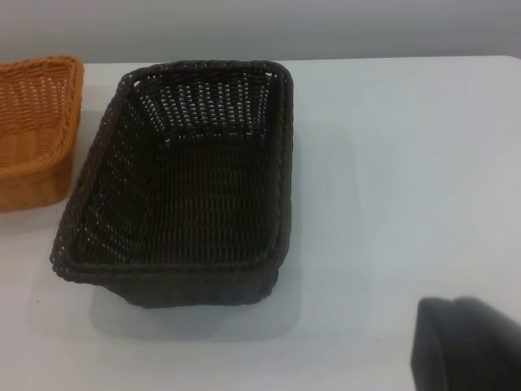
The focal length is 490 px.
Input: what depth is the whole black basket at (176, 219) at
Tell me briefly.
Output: 519 mm, roughly.
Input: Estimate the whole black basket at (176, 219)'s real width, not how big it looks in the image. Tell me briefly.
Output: I'd estimate 187 mm.
